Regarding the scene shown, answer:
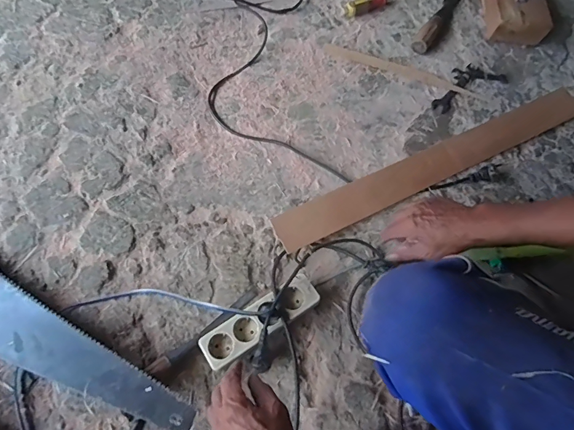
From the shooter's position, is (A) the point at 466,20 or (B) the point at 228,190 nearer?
(B) the point at 228,190

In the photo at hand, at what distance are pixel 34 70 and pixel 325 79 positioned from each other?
0.605 metres

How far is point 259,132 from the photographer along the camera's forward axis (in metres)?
0.788

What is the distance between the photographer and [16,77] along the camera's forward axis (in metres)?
0.780

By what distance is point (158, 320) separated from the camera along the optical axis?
64.8 centimetres

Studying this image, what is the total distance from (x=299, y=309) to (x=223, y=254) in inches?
6.67

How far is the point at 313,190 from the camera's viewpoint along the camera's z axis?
0.747m

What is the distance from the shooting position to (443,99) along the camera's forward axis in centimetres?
82.9

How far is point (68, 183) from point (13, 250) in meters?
0.143

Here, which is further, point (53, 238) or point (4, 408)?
point (53, 238)

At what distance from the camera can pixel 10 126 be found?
0.744 metres

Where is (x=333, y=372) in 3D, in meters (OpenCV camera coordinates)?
(0.075, 0.254, 0.644)

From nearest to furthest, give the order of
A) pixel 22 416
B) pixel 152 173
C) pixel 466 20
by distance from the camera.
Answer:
pixel 22 416 → pixel 152 173 → pixel 466 20

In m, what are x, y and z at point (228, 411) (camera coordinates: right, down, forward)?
(-0.063, 0.210, 0.425)

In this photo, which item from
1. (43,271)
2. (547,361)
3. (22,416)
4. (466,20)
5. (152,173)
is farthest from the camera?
(466,20)

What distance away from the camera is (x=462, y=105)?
828 millimetres

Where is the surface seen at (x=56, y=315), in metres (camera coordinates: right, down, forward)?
(-0.353, 0.153, 0.600)

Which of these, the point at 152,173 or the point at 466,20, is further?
the point at 466,20

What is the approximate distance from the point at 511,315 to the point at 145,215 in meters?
0.586

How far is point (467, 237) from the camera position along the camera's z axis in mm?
499

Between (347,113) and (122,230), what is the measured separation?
1.627 feet

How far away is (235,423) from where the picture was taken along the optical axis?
0.418 meters

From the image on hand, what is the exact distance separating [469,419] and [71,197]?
2.253 feet
